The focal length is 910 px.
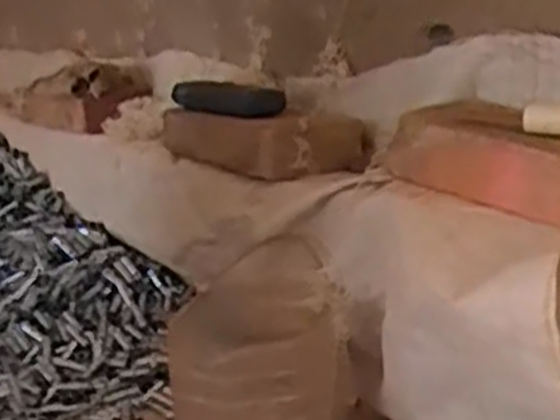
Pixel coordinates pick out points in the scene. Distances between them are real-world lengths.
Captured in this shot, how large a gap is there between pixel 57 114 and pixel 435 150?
71.9 cm

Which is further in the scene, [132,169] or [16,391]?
[132,169]

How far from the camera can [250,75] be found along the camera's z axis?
112.4 cm

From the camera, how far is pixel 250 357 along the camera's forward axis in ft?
2.473

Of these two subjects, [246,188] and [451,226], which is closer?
[451,226]

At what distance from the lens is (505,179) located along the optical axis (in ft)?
2.253

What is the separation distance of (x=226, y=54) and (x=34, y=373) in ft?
1.524

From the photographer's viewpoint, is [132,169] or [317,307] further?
[132,169]

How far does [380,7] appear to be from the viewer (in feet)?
3.043

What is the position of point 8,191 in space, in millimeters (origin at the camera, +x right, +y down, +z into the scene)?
(-409, -28, 1366)

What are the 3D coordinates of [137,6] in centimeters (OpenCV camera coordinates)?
(-20.6, -29.6, 132.0)

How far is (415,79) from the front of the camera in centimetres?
90.9

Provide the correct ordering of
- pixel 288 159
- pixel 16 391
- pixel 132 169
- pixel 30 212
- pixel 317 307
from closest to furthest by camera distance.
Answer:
pixel 317 307 < pixel 288 159 < pixel 16 391 < pixel 132 169 < pixel 30 212

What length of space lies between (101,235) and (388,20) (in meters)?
0.534

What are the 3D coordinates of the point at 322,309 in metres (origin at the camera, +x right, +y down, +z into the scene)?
(0.039, 0.090, 0.818)

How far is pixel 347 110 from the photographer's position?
96.7 centimetres

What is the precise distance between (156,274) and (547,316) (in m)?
0.682

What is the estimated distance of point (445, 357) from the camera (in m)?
0.724

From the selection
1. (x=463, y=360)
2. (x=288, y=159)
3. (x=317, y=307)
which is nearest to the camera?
(x=463, y=360)

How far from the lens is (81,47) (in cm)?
143.0

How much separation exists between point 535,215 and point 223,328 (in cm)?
37.7

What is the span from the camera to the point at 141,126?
4.105 ft

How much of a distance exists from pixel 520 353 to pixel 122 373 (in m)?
0.576
